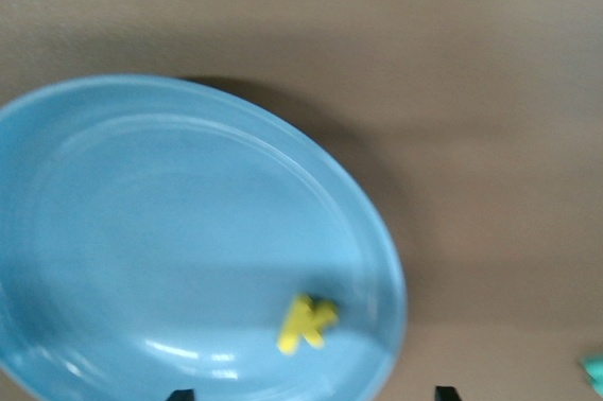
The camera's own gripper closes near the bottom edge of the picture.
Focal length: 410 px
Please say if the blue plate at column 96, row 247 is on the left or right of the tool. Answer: Left.
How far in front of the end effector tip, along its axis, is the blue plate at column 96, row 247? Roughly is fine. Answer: 3 cm.
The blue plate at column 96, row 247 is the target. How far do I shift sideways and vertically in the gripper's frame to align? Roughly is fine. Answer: Left 10 cm and up 6 cm.
